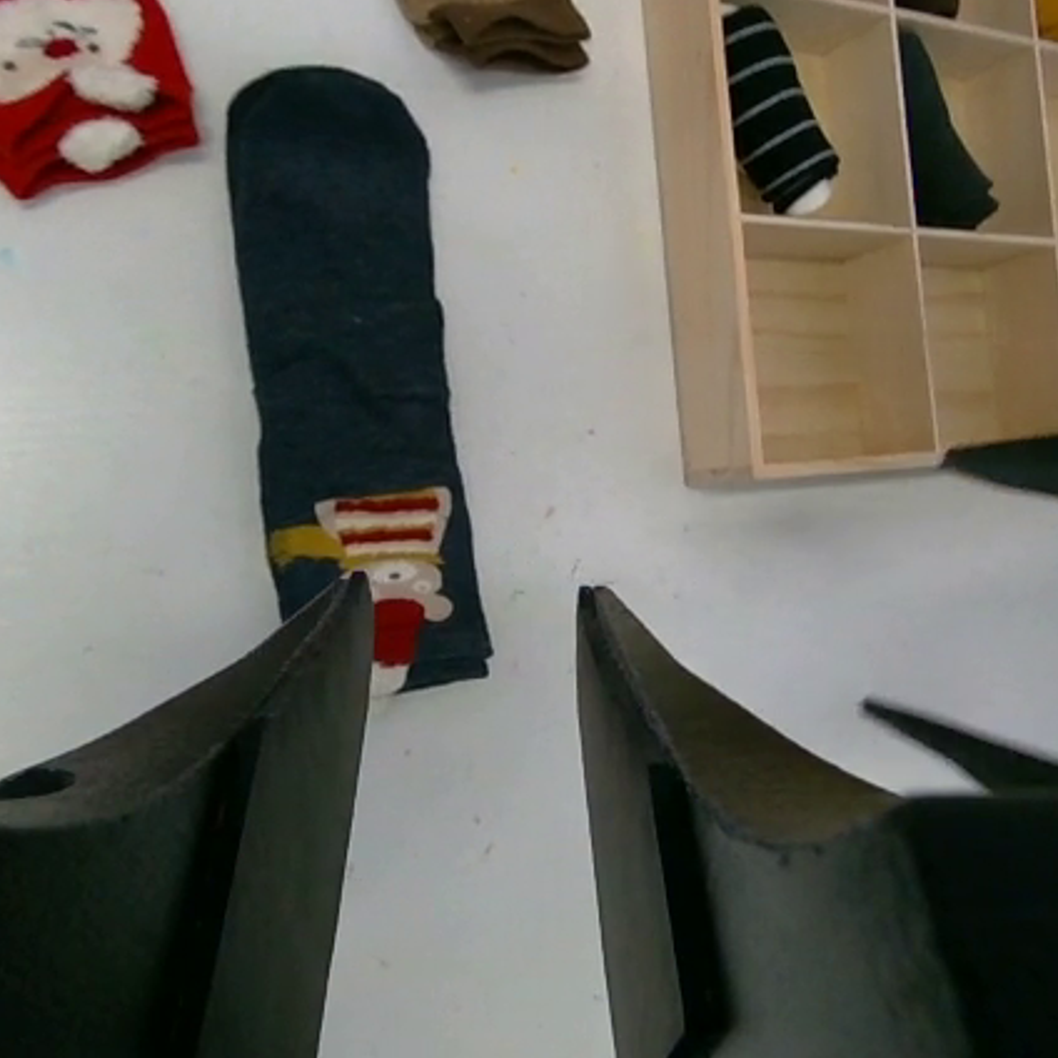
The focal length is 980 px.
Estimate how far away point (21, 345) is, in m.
0.337
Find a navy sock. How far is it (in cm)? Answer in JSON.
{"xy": [328, 160], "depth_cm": 37.6}
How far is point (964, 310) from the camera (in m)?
0.547
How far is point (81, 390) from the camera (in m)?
0.346
